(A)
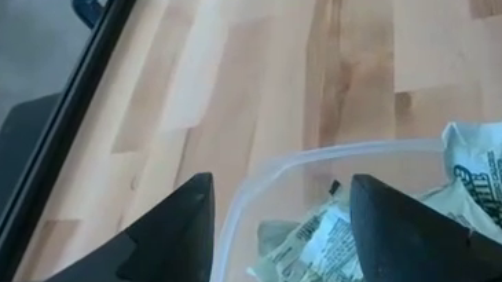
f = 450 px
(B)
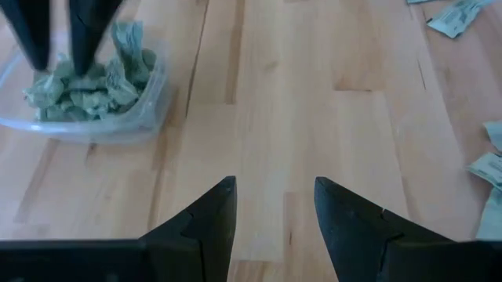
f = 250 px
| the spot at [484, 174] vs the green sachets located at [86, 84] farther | the green sachets located at [86, 84] |
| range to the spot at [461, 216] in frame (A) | 15.9 cm |
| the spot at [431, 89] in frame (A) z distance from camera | 24.0 cm |
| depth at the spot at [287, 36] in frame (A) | 31.9 cm |
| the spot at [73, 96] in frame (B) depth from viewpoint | 21.2 cm |
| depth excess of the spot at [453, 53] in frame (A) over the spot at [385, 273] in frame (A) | 15.8 cm |
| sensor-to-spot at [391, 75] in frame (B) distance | 22.5 cm |
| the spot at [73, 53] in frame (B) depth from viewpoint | 16.5 cm |
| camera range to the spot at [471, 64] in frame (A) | 23.7 cm |
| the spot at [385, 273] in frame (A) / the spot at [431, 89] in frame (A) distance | 17.6 cm |
